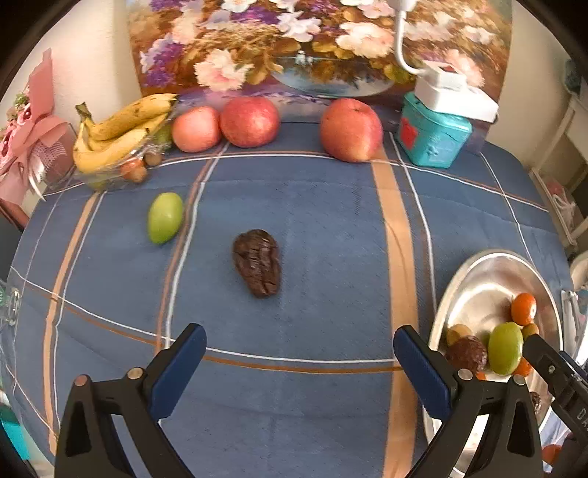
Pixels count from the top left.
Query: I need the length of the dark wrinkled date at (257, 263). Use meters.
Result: 0.054 metres
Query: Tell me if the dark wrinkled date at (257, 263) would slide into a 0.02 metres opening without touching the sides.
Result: no
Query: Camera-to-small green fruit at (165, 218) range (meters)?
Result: 0.190 metres
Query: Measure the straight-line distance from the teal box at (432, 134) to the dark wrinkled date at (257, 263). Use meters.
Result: 0.245 metres
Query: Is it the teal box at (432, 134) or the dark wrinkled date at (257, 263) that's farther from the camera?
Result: the teal box
